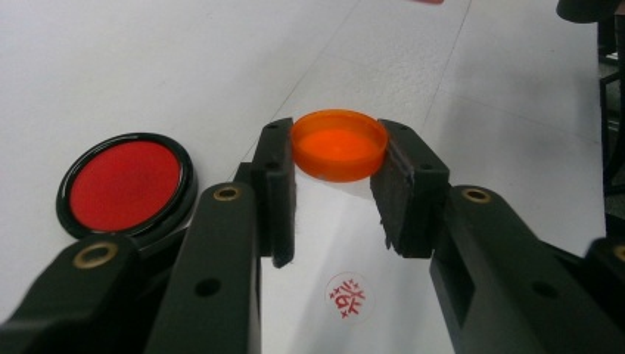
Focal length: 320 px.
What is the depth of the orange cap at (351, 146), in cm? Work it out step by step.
Actual size ≈ 2.5 cm
Edges: (292, 146), (386, 146)
Size in pixels = 386 − 292 = 94 px
Depth = focal length × actual size / size in pixels = 320 × 2.5 / 94 = 8.5 cm
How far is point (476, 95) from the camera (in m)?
0.229
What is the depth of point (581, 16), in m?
0.152
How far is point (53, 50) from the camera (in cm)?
24.5
